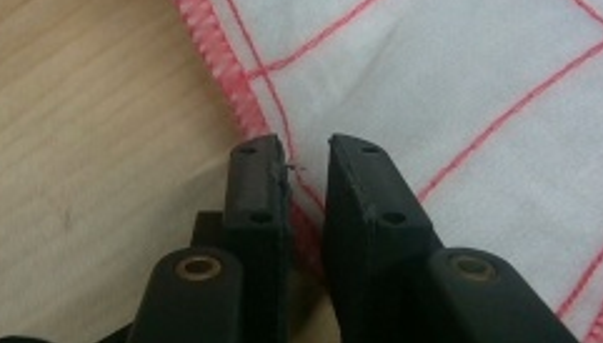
Q1. Checking: how far is the point at (33, 58) from my camera right now?
A1. ~0.123 metres

Q2. In this picture, how far from the camera is the point at (101, 83)?
A2. ~0.122 metres

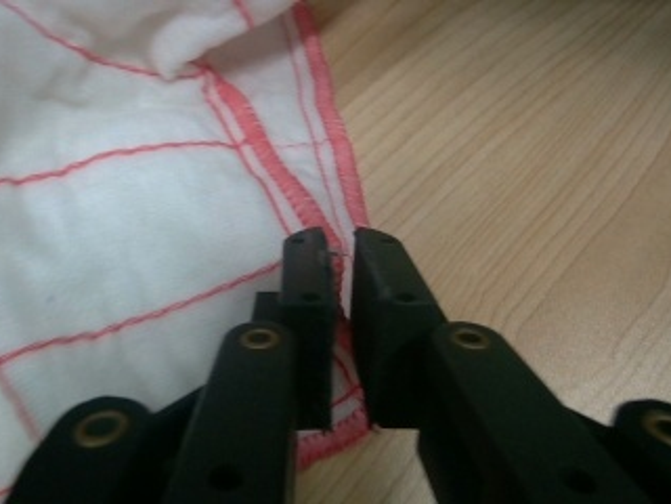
Q3. Checking: how far is the point at (453, 372) from my camera right now?
A3. ~0.064 metres

Q4. In this picture, how far from the camera is the point at (472, 328)?
A4. ~0.074 metres

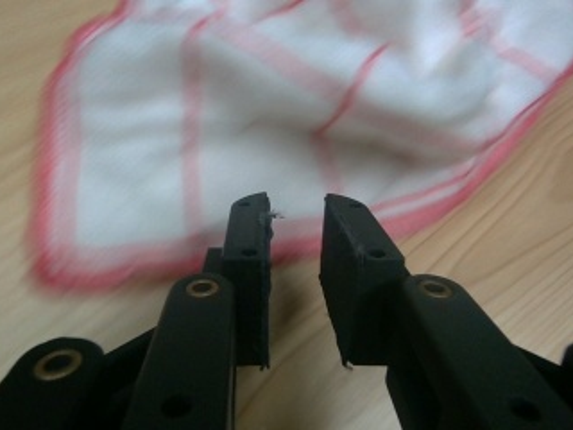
Q5. Checking: how far is the point at (138, 60) from my camera right now?
A5. ~0.154 metres

Q6. In this picture, how far from the camera is the point at (231, 307)?
A6. ~0.065 metres

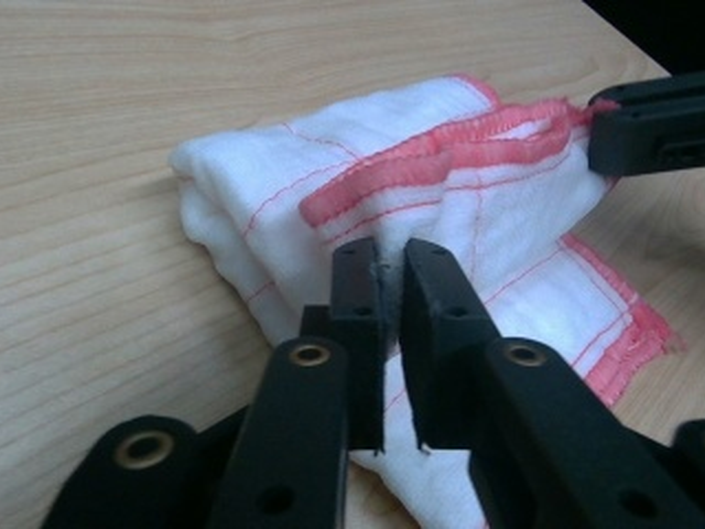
Q7. Checking: how far is the point at (18, 51) from my camera right now?
A7. ~0.161 metres

Q8. In this picture, how far from the camera is the point at (633, 281)?
A8. ~0.212 metres

